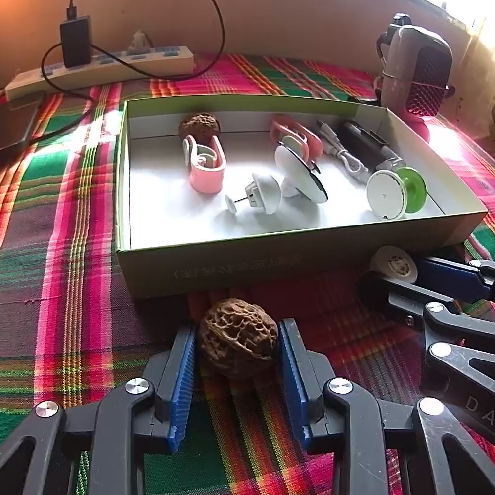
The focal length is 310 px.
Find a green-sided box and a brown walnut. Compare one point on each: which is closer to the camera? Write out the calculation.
Green-sided box: pixel (237, 263), depth ≈ 12.8 cm
Brown walnut: pixel (238, 337), depth ≈ 10.4 cm
Comparison: 10.4 < 12.8
Answer: brown walnut
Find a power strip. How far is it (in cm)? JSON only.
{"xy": [104, 67], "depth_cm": 29.8}
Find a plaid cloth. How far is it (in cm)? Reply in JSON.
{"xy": [14, 310], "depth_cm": 12.1}
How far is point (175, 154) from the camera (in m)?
0.209
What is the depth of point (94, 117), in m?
0.248
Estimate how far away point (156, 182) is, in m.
0.187
